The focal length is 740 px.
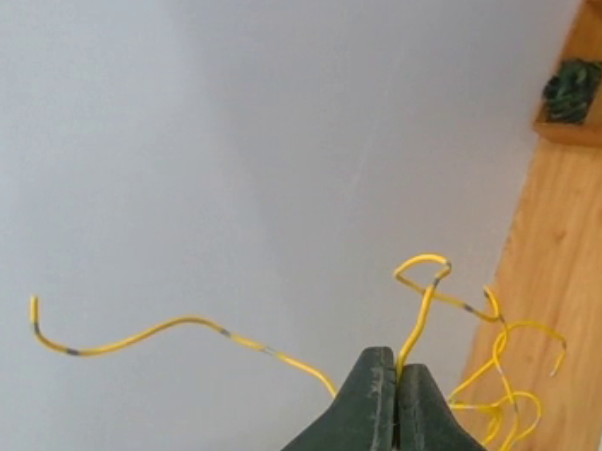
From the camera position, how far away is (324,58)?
2.591 ft

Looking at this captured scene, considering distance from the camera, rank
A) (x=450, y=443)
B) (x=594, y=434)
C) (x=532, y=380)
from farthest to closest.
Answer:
(x=532, y=380) > (x=594, y=434) > (x=450, y=443)

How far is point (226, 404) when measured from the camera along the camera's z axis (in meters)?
0.75

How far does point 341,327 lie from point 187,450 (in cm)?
20.5

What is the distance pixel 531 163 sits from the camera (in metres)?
0.93

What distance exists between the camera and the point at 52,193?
2.197 ft

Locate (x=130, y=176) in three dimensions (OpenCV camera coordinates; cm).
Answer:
(-15.1, -4.3, 70.0)

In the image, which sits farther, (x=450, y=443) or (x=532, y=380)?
(x=532, y=380)

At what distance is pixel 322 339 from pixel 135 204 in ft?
0.79

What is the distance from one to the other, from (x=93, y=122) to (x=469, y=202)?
43.9 centimetres

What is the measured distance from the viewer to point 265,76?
760 millimetres

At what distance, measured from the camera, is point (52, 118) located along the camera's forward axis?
0.67m

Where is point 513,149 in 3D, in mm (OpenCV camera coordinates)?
(270, -97, 918)

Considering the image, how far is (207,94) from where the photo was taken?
0.73m

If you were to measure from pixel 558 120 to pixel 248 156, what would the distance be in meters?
0.37

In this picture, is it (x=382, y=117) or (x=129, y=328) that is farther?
(x=382, y=117)

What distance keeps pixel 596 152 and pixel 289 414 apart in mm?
464

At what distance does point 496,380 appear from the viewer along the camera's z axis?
0.84 m

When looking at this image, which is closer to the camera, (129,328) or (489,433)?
(129,328)

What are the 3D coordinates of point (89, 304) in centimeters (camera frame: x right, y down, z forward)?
(-18.5, 7.2, 68.5)

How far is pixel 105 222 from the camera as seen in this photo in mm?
690

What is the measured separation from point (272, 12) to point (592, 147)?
1.316 feet

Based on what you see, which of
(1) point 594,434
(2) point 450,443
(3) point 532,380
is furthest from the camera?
(3) point 532,380
